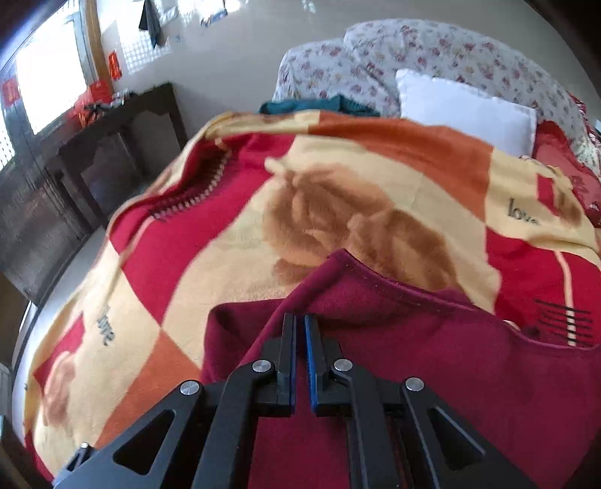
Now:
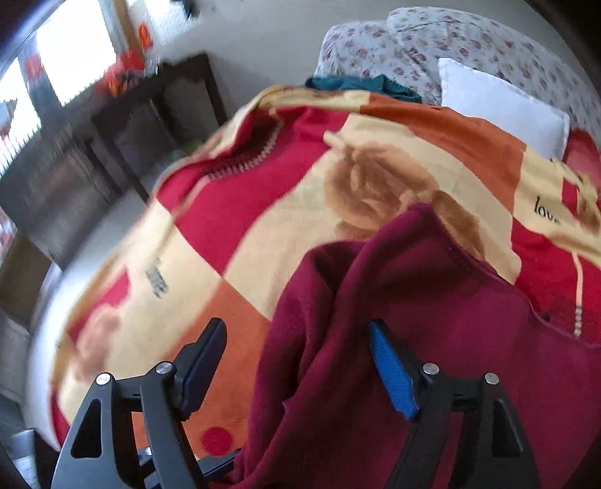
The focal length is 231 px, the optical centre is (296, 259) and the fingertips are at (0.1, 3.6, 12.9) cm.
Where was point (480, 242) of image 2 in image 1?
[449, 261]
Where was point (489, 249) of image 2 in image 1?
[460, 268]
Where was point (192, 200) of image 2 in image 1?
[137, 242]
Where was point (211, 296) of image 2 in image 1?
[151, 347]
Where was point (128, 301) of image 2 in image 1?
[82, 348]
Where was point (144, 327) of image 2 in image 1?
[96, 376]
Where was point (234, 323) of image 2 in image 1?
[173, 376]
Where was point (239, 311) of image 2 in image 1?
[177, 363]
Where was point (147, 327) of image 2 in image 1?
[98, 376]
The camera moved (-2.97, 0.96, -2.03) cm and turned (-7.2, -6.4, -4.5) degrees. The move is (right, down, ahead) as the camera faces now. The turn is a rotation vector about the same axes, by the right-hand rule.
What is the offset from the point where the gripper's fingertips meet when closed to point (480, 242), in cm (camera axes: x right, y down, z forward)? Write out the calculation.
Match in image 1: (449, 261)
Lens distortion: too large to triangulate
Estimated depth ≈ 16.2 cm
Right of the camera ≈ 17.0 cm
Down from the camera ≈ -1.6 cm
From the fingertips = (right, down, depth) - fingertips = (17.0, -1.6, 16.2) - (0.1, 3.6, 12.9) = (16.9, -5.2, 3.3) cm
Is that point where the fingertips would close? no
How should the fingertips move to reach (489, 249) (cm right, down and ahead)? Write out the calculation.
Match in image 1: (460, 268)
Lens distortion: too large to triangulate
Estimated depth ≈ 15.9 cm
Right of the camera ≈ 18.0 cm
Down from the camera ≈ -0.9 cm
From the fingertips = (right, down, depth) - fingertips = (18.0, -0.9, 15.9) - (0.1, 3.6, 12.9) = (17.9, -4.5, 3.0) cm
Is that point where the fingertips would close? no
